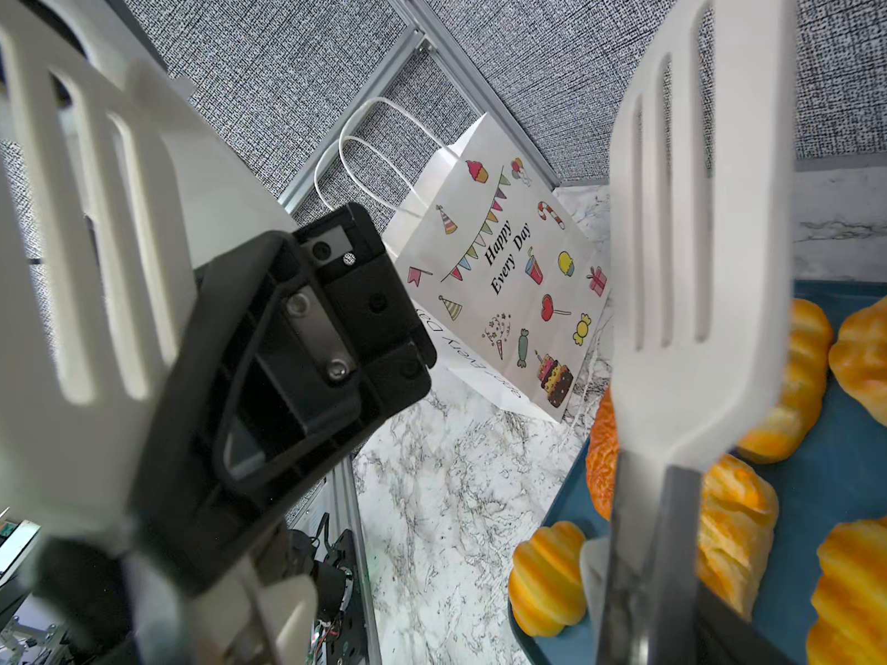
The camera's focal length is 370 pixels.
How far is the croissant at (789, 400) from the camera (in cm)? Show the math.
Real span ≈ 11.8 cm
Endpoints: (766, 463), (823, 313)
Span in the image = √((823 - 766)² + (463 - 313)²) = 160 px
Depth = focal length · real span / span in the image = 370 · 11.8 / 160 = 27.3 cm
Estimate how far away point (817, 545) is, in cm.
23.7
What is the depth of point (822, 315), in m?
0.284
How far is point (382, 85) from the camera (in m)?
0.689
